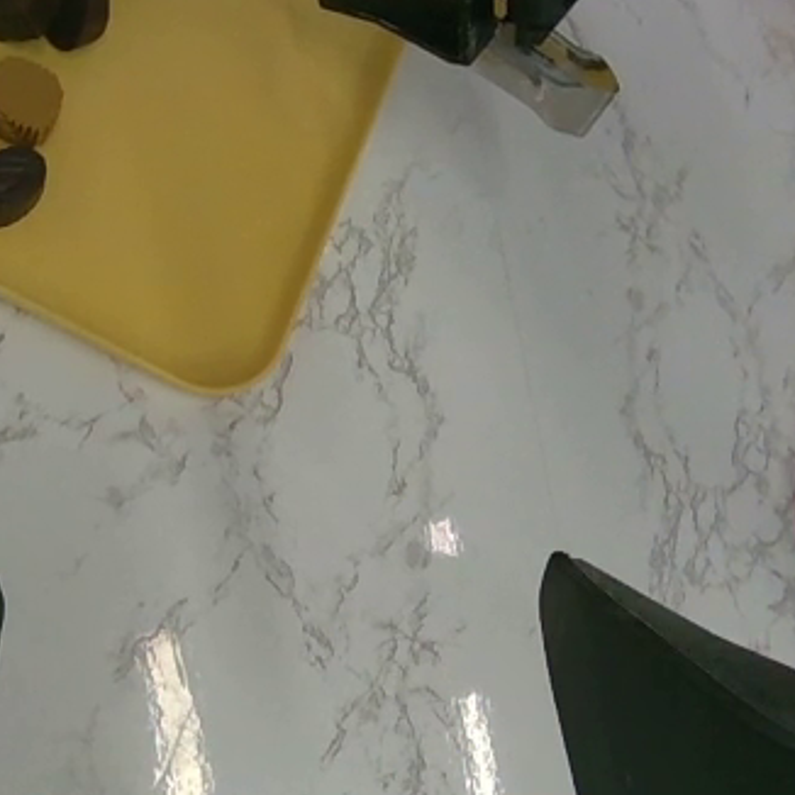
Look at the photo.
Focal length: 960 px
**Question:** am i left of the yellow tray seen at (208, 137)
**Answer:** Nope.

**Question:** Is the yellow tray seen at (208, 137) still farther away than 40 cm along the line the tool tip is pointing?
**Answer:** Nope.

